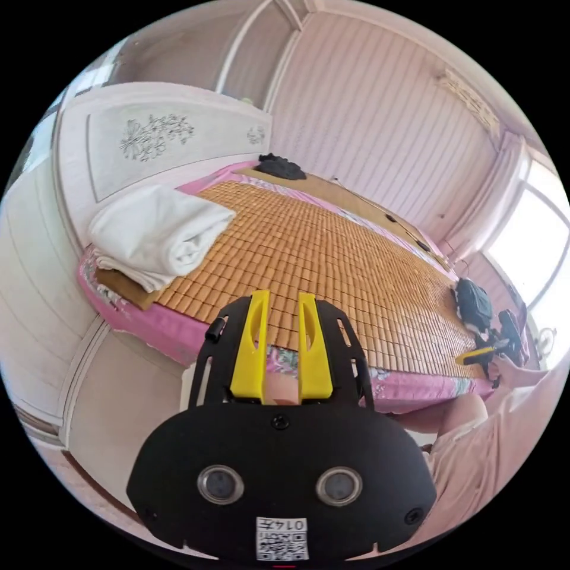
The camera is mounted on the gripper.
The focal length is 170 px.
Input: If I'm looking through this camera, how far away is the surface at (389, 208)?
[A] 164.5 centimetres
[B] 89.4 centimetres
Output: [A] 164.5 centimetres
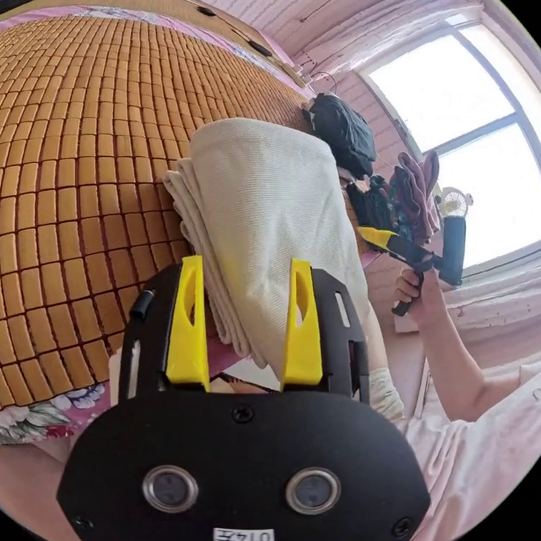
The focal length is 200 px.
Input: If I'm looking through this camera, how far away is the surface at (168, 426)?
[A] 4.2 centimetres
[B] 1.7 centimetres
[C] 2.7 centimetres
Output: [A] 4.2 centimetres
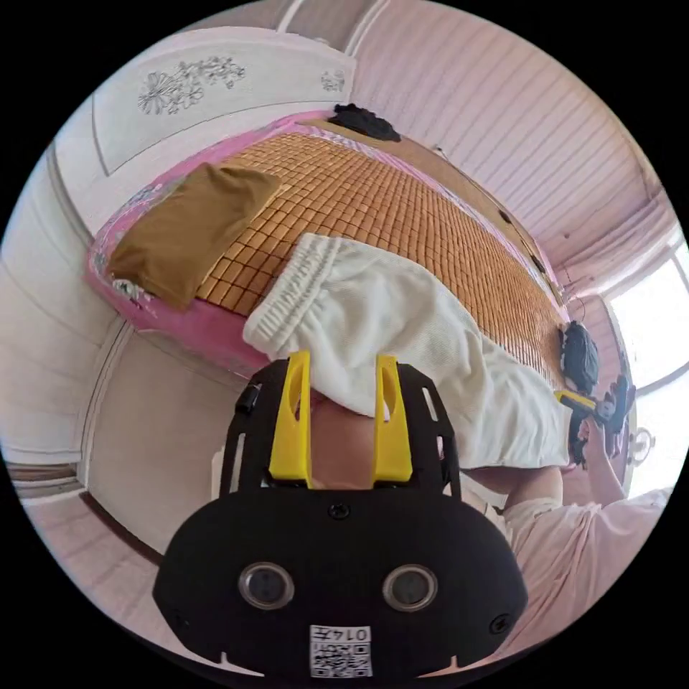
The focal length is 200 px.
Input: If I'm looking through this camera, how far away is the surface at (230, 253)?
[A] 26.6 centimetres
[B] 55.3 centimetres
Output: [A] 26.6 centimetres
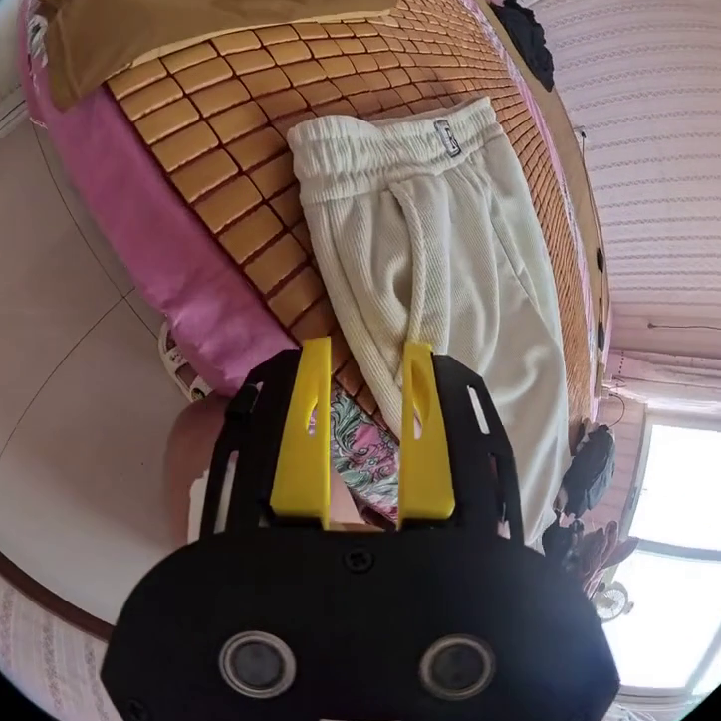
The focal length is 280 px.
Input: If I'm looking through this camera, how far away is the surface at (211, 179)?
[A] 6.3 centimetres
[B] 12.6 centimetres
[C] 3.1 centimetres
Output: [B] 12.6 centimetres
